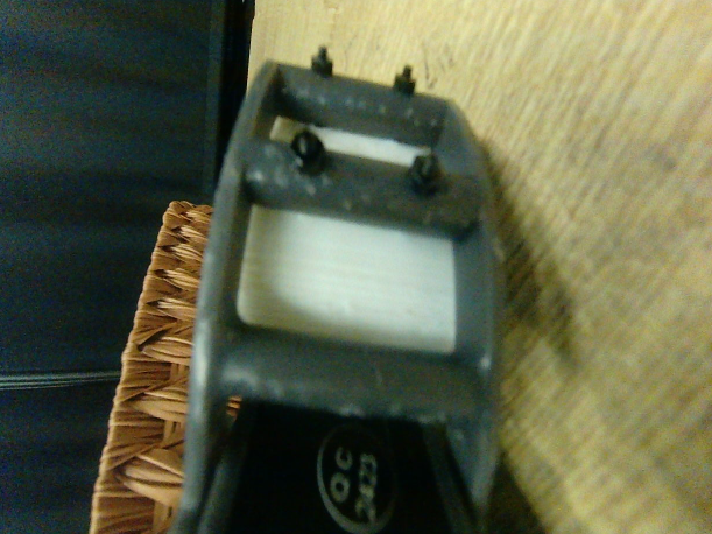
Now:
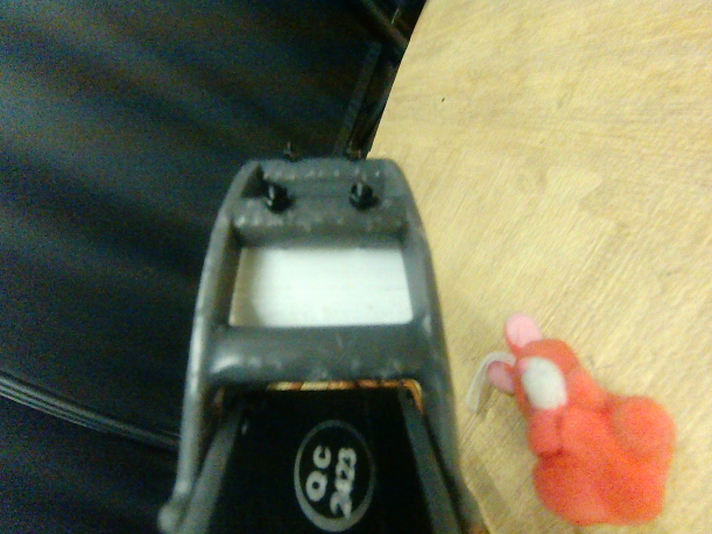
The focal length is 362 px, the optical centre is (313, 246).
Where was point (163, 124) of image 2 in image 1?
[19, 46]
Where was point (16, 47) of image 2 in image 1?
out of view
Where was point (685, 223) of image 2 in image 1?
[349, 11]
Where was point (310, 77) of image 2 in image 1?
out of view
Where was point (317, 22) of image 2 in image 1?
out of view
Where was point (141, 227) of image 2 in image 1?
[39, 162]
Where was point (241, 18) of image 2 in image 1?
out of view
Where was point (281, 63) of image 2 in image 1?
out of view
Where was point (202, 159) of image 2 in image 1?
[73, 76]
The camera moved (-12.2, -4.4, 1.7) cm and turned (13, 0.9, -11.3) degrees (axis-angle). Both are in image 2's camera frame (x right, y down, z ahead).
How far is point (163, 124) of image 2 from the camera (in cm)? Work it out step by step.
Same point in image 1: (19, 46)
Lens distortion: too large to triangulate
Estimated depth ≈ 47.1 cm
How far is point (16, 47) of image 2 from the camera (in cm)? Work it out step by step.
Same point in image 1: out of view, so can't triangulate
Estimated depth ≈ 44.7 cm
